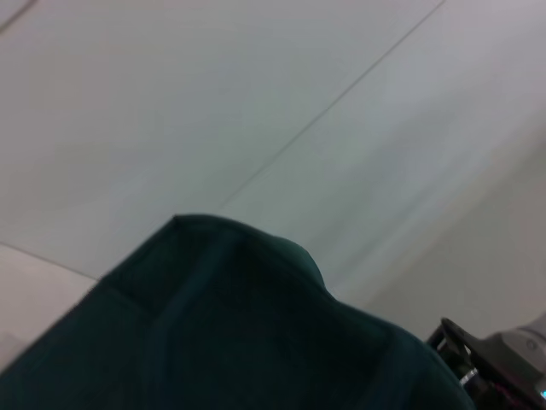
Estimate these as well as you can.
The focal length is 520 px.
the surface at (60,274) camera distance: 56.2 cm
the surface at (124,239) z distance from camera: 61.1 cm
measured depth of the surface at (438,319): 165.1 cm
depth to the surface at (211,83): 52.3 cm
